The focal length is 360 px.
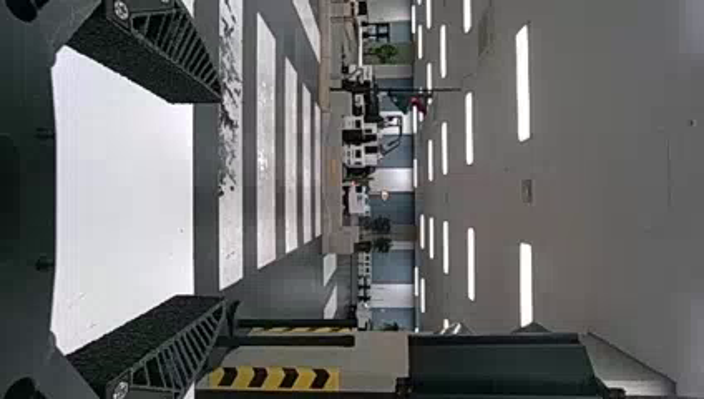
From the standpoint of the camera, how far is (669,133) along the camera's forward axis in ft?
6.661

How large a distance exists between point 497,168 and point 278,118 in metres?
3.048

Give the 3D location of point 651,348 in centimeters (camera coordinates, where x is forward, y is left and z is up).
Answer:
(217.1, -178.5, -91.3)

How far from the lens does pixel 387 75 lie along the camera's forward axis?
12.207 meters

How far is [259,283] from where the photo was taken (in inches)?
124.00

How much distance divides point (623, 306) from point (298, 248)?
338.2 cm

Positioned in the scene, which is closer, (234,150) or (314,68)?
(234,150)

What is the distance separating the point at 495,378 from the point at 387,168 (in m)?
11.607

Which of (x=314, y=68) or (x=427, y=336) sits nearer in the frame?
(x=427, y=336)

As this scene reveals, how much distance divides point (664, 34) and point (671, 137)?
60.6 centimetres

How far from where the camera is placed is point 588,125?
110.81 inches

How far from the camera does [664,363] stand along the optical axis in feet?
6.811

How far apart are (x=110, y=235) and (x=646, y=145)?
2.762m

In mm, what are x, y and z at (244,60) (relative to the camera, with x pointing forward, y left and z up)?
(2832, 889, 1082)

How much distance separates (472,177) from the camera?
6.322 meters

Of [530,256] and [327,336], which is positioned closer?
[327,336]

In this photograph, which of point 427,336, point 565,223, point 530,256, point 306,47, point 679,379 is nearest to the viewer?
point 427,336

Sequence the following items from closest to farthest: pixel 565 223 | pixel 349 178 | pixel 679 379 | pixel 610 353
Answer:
pixel 679 379 < pixel 610 353 < pixel 565 223 < pixel 349 178

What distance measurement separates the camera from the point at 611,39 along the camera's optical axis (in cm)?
252.4

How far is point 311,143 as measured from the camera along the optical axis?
5541mm

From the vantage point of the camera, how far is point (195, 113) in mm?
2065

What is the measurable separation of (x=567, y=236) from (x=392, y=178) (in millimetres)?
9784

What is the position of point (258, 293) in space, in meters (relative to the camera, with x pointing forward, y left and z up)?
(3.115, 0.860, -0.826)
